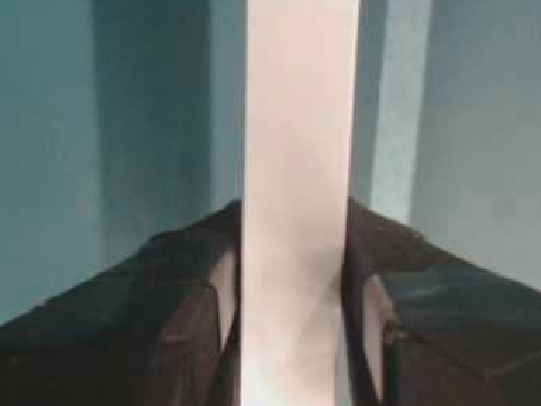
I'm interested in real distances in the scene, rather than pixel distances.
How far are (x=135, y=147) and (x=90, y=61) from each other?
2.8cm

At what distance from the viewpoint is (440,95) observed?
0.841 feet

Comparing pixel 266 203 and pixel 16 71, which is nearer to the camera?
pixel 266 203

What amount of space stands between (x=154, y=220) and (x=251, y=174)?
154 millimetres

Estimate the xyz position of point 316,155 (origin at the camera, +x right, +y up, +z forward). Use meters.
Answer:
(0.006, 0.007, 0.126)

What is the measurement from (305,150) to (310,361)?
33 millimetres

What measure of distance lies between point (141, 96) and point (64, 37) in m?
0.027

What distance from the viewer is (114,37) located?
10.16 inches

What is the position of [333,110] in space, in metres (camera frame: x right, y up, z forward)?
(0.009, 0.013, 0.124)

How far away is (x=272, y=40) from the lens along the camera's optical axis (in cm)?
12.1

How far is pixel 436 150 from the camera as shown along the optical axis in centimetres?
26.0

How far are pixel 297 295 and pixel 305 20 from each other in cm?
4.0

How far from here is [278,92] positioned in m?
0.124

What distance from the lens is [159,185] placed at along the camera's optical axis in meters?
0.272

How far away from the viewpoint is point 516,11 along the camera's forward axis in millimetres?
253

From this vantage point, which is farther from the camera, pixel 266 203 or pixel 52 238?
pixel 52 238

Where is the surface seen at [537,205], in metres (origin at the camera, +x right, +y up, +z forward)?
(0.079, -0.001, 0.262)

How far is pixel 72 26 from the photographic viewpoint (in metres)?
0.257

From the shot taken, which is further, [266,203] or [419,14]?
[419,14]

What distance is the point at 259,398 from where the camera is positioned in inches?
5.44
